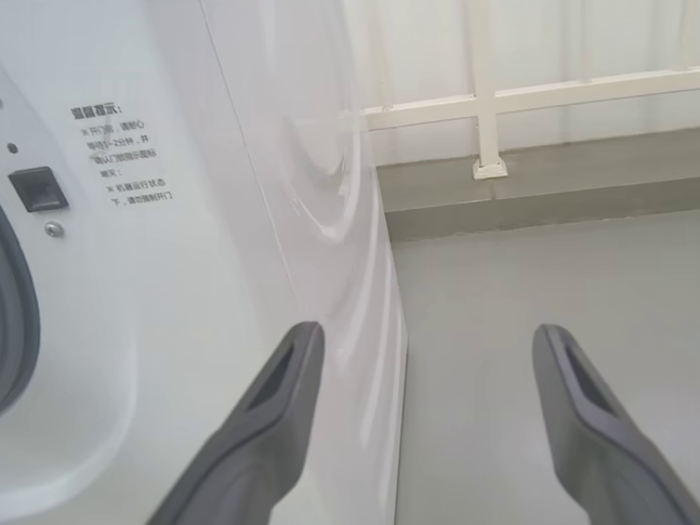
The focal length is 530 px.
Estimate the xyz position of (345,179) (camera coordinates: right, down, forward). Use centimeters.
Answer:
(-0.3, -7.6, 49.0)

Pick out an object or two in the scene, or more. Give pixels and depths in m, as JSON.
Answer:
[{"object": "white railing", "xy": [696, 70], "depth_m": 0.893}, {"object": "machine", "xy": [207, 134], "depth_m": 0.241}]

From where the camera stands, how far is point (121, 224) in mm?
257

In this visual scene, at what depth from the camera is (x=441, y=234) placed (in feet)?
3.42

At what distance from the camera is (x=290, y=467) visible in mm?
84

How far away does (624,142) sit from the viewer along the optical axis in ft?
3.56

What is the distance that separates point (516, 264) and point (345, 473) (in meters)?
0.62

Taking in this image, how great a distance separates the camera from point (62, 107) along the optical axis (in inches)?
9.02

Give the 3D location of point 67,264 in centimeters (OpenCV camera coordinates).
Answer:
(-14.9, 0.1, 29.8)

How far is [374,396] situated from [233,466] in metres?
0.47

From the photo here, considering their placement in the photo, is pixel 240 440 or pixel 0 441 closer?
pixel 240 440

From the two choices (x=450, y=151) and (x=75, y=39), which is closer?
(x=75, y=39)

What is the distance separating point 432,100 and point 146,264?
2.693 feet

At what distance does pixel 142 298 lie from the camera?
0.28 m

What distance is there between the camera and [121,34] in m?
0.21

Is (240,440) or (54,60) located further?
(54,60)

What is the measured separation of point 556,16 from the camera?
935mm

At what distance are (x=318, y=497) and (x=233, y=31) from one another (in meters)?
0.28
